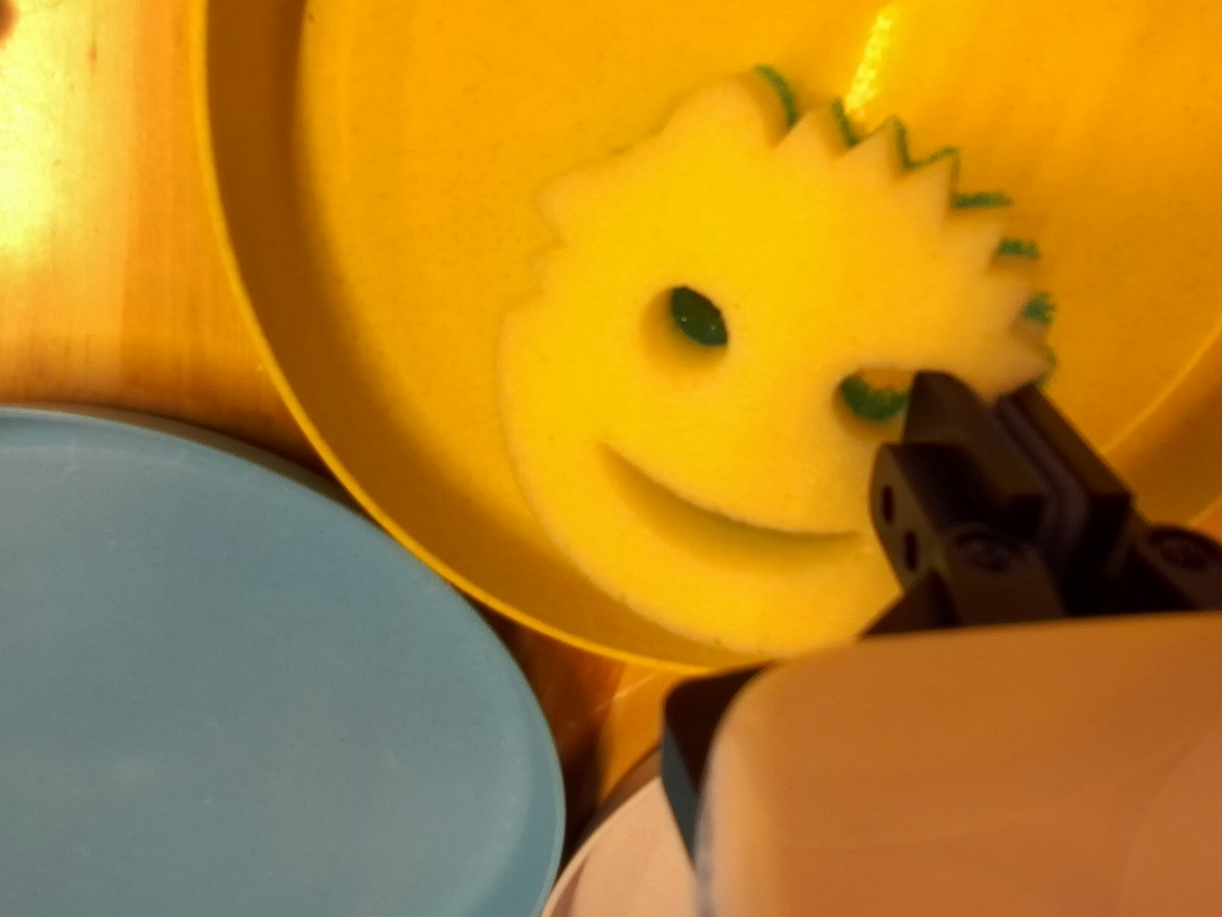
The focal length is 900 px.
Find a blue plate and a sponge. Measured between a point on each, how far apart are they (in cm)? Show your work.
Blue plate: pixel (162, 708), depth ≈ 25.4 cm
Sponge: pixel (778, 268), depth ≈ 14.8 cm
Gap in the image plane ≈ 18.4 cm
Depth gap = 25.4 - 14.8 = 10.6 cm
Total distance = sqrt(gap in the image plane^2 + depth gap^2) = sqrt(18.4^2 + 10.6^2) = 21.2 cm
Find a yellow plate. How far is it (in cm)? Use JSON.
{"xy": [1191, 128], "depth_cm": 19.7}
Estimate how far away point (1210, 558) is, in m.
0.11
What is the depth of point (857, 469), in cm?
15.8
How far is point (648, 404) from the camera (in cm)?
16.2
